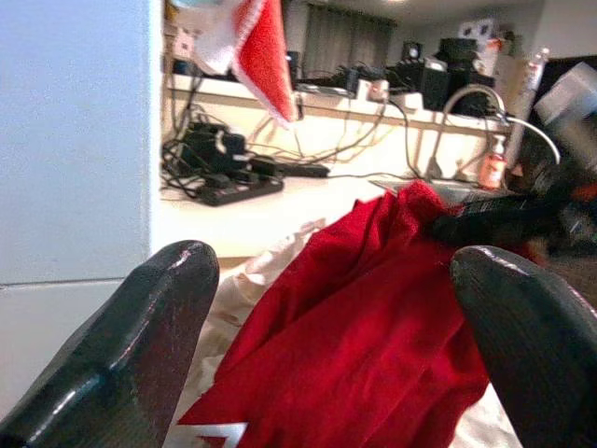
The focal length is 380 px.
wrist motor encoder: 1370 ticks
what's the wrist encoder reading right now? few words 1370 ticks
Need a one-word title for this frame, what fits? Gripper
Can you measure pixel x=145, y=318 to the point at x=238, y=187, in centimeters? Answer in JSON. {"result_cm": 72.1}
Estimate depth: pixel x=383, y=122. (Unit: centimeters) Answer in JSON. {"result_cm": 112.5}
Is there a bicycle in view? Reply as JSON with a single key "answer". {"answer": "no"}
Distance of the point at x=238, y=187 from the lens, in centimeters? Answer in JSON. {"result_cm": 77.4}
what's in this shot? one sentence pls Two dark gripper fingers frame a crumpled red cloth, with a cluttered counter, black cables and a curved faucet behind it.
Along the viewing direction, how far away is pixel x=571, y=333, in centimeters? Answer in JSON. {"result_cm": 6.3}
